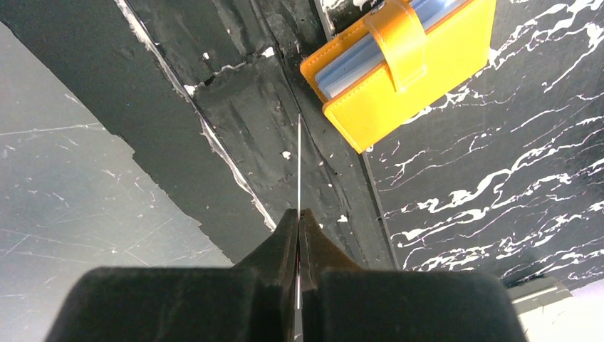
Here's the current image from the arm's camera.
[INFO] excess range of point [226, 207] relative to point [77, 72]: 0.08 m
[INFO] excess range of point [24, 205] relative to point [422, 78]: 0.03 m
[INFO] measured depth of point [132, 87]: 0.18 m
